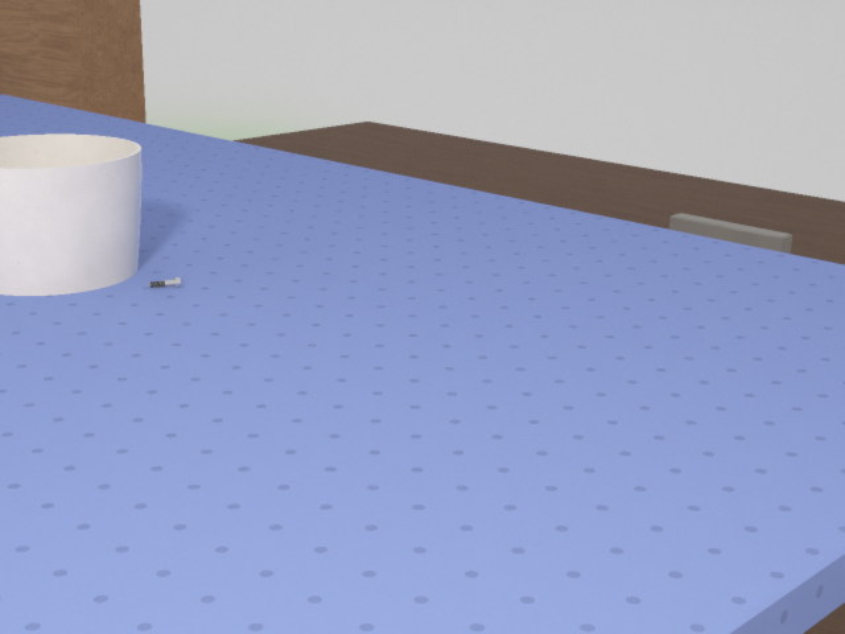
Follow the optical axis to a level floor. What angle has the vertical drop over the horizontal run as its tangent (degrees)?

approx. 17 deg

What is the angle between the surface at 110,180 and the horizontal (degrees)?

approx. 88 deg

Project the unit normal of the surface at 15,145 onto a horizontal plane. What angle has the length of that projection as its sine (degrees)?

approx. 88 deg

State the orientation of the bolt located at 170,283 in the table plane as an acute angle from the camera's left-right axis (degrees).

approx. 19 deg

